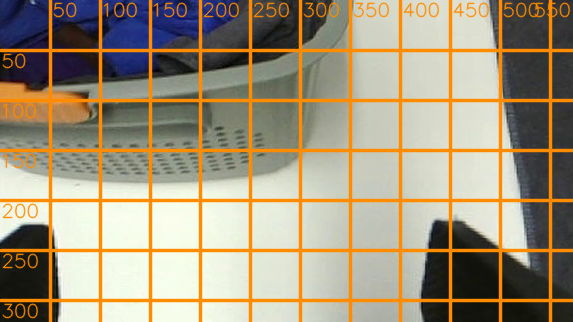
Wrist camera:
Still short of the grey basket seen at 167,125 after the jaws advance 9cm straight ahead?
Yes
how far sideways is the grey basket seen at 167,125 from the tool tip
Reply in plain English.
3.5cm to the left, more or less.
